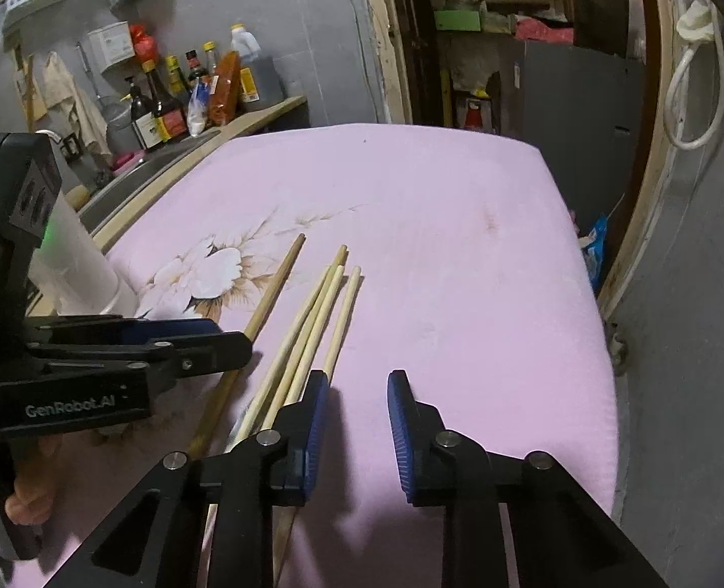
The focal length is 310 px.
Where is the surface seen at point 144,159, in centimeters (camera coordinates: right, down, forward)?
(-61.3, -38.6, 65.9)

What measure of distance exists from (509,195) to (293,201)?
18.0cm

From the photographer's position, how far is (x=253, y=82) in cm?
58.1

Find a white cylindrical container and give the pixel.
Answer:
(80, 266)

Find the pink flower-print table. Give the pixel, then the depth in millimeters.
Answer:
(458, 266), 174 millimeters

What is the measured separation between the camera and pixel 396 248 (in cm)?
19.4

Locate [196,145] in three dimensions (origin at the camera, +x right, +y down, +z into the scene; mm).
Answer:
(-341, -311, 527)

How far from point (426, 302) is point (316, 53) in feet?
2.411

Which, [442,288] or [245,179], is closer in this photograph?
[442,288]

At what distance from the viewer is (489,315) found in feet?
0.482

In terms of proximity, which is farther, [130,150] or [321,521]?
[130,150]

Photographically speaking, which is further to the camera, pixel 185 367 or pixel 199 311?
pixel 199 311

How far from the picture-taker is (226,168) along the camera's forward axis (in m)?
0.357

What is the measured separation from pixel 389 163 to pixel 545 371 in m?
0.229

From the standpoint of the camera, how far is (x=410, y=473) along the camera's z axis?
70mm

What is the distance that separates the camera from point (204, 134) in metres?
0.607

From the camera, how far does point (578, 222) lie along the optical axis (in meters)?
0.994

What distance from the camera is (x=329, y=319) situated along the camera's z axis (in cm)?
16.5

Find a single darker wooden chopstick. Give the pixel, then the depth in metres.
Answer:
[277, 286], 0.189 metres

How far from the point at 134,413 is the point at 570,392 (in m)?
0.168
